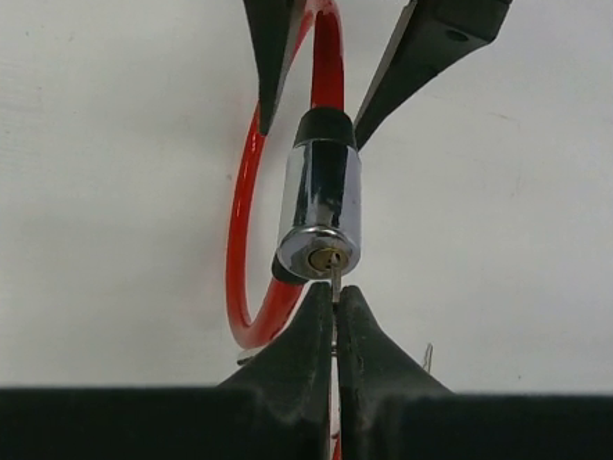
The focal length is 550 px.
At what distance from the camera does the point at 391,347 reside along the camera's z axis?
98 mm

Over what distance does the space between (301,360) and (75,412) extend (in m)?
0.060

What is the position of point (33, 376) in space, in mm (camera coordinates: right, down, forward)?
(-149, 80, 305)

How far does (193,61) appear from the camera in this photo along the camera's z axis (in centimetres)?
36.2

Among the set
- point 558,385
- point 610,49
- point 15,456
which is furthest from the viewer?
point 610,49

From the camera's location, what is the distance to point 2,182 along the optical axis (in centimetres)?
30.4

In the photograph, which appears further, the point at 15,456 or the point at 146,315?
the point at 146,315

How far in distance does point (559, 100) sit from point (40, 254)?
1.654 ft

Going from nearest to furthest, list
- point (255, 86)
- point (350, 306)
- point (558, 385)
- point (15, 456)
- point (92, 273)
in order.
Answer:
point (15, 456)
point (350, 306)
point (92, 273)
point (255, 86)
point (558, 385)

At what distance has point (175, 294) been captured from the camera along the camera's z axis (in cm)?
34.6

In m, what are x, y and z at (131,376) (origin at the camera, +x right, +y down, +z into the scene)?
(-0.104, 0.087, 0.329)

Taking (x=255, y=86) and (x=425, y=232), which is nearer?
(x=255, y=86)

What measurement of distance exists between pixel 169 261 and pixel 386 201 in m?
0.178

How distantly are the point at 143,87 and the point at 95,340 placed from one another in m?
0.156

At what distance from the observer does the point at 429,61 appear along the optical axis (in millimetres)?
191

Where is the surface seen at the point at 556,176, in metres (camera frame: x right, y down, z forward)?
(0.258, -0.055, 0.544)

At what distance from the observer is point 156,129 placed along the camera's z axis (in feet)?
1.140

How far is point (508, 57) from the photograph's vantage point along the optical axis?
519mm

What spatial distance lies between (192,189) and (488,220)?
0.276 metres

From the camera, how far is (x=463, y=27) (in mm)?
165

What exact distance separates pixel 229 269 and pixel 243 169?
2.66 inches

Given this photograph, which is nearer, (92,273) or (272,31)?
(272,31)

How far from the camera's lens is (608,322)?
0.572 m
